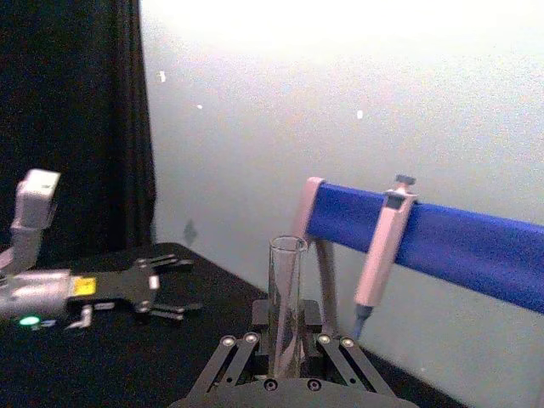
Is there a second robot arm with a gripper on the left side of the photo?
Yes, a robot arm with a gripper is on the left.

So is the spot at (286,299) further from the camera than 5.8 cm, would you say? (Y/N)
Y

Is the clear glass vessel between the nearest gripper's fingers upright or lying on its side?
It is upright.

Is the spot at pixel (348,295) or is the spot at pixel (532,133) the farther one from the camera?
The spot at pixel (348,295)

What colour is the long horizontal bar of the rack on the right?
Blue

